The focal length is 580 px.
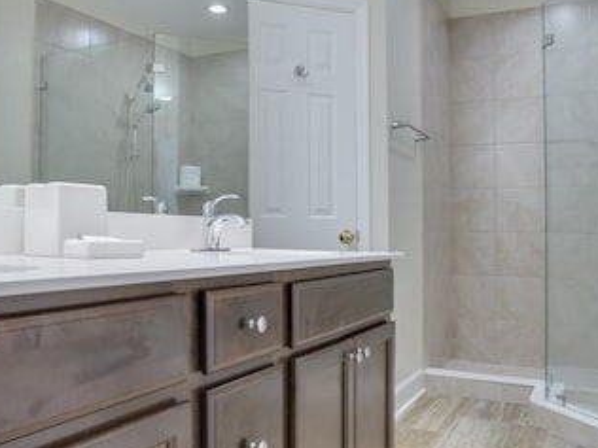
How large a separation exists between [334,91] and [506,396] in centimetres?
197

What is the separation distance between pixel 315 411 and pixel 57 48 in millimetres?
1075

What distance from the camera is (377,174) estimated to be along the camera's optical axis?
2675 mm

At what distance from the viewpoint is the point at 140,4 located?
1737mm

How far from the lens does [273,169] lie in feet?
8.29

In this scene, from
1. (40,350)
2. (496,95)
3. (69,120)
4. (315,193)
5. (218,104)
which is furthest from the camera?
(496,95)

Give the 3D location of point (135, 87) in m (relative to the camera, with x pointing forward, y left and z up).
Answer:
(1.71, 0.48, 0.40)

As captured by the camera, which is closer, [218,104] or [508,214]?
[218,104]

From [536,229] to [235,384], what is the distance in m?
3.12

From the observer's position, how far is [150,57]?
69.4 inches

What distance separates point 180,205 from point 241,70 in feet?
1.99

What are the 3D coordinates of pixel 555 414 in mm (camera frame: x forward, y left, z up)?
(2701, -1196, -891)

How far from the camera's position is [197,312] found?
969mm

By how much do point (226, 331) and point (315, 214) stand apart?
161cm

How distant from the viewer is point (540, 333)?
364cm

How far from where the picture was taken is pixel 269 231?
8.18 ft

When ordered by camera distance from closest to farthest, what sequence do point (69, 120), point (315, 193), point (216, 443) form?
point (216, 443), point (69, 120), point (315, 193)

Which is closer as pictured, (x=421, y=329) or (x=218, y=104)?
(x=218, y=104)

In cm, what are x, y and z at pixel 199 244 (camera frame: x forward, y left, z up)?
(194, 33, -7)

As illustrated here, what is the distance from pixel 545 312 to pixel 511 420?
0.67 metres

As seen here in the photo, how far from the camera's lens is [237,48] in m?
2.15

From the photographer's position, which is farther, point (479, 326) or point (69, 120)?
point (479, 326)

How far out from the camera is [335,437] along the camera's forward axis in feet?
4.54
